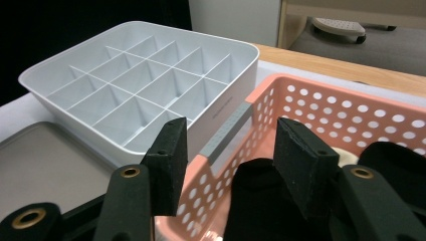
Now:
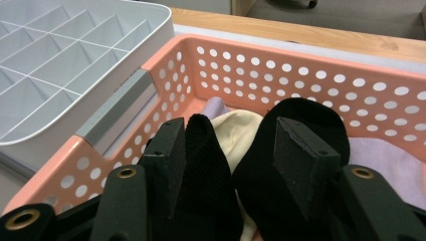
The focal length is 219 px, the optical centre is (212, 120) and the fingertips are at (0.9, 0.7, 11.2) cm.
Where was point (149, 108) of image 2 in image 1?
[244, 136]
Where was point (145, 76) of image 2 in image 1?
[249, 109]
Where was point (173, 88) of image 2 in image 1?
[262, 120]
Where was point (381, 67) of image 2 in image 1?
out of view
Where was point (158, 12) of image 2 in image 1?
[244, 49]
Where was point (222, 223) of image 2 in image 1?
out of view
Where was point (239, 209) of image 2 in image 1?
out of view
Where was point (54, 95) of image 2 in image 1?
[160, 114]
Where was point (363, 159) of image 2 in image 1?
out of view
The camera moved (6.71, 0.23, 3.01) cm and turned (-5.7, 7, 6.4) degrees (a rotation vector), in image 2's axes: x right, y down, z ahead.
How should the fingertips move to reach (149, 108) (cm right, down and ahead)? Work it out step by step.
In image 1: (244, 136)
Lens distortion: small
Without the rotation = (244, 136) rotated by (5.7, -7, -6.4) degrees = (217, 112)
Disparity in x = 217 - 149 = 68 px
Pixels from centre = 217 - 212 = 5 px
Depth = (focal length * move right - pixels from centre * move ahead) / disparity = (219 * 6.71 - 5 * 3.01) / 68 = (1469.49 - 15.05) / 68 = 1454.44 / 68 = 21.4 cm
Right of the camera = (x - centre x) * depth / focal length = (149 - 212) * 21.4 / 219 = -6.2 cm
Down from the camera = (y - centre y) * depth / focal length = (108 - 120) * 21.4 / 219 = -1.2 cm
Offset = (right, down, depth) - fingertips = (-6.2, -1.2, 21.4) - (0.9, 0.7, 11.2) = (-7.1, -1.9, 10.2) cm
Between the fingers? no
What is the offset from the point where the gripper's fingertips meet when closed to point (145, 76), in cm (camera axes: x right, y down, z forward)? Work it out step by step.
In image 1: (249, 109)
Lens distortion: small
Without the rotation = (249, 109) rotated by (5.7, -7, -6.4) degrees = (220, 85)
Disparity in x = 220 - 145 = 75 px
Pixels from centre = 220 - 212 = 8 px
Depth = (focal length * move right - pixels from centre * move ahead) / disparity = (219 * 6.71 - 8 * 3.01) / 75 = (1469.49 - 24.08) / 75 = 1445.41 / 75 = 19.3 cm
Right of the camera = (x - centre x) * depth / focal length = (145 - 212) * 19.3 / 219 = -5.9 cm
Down from the camera = (y - centre y) * depth / focal length = (76 - 120) * 19.3 / 219 = -3.9 cm
Offset = (right, down, depth) - fingertips = (-5.9, -3.9, 19.3) - (0.9, 0.7, 11.2) = (-6.8, -4.6, 8.1) cm
Between the fingers? no
